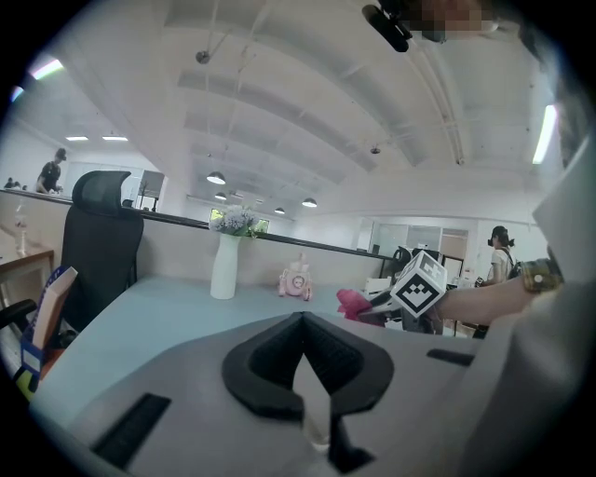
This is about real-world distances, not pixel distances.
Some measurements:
Give me the direct distance from the spot at [256, 167] to the spot at [390, 314].
~5.1 m

Does the spot at [256, 167] or the spot at [286, 120] sit farther from the camera?
The spot at [256, 167], by depth.

If I'm looking through this camera, how far away is the spot at [390, 314]?
Roughly 0.2 m.

What's the depth to the spot at [189, 183]?
Maybe 4.4 m.

In terms of distance to the camera, which is greater: the spot at [409, 152] or the spot at [395, 197]?
The spot at [395, 197] lies farther out.

Any idea how far the spot at [286, 120] is from the spot at [231, 292]?
They're about 3.4 m apart.

Give the depth of the spot at [231, 292] relative to the camera.
It's 0.5 m away.

Q: distance between the spot at [395, 197] and the spot at [409, 152]?
approx 1.2 m

